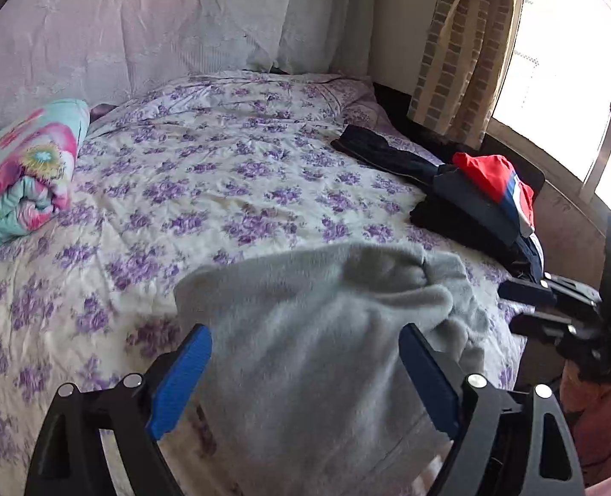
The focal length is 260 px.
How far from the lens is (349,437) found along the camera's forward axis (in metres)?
0.123

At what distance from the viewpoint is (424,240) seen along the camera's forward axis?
1.311ft

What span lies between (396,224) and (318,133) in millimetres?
387

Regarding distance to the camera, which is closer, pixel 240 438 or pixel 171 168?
pixel 240 438

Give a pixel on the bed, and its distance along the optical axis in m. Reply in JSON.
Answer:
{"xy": [222, 169], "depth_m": 0.436}

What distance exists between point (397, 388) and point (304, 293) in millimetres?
94

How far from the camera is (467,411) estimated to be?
54mm

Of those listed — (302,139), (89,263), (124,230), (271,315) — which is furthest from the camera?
(302,139)

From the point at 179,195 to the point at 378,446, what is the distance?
0.393 metres

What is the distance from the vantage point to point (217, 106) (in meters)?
0.593

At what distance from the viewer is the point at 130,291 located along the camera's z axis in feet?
0.740

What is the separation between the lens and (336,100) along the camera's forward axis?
0.769 meters

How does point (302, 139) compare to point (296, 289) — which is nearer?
point (296, 289)

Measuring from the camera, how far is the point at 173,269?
0.862ft

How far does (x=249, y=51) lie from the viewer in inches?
23.93

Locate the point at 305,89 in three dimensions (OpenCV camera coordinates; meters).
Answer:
(-0.001, -0.506, 0.733)

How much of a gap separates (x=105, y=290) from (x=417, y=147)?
88.5cm

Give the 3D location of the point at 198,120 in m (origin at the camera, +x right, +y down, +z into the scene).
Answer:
(-0.267, -0.323, 0.565)
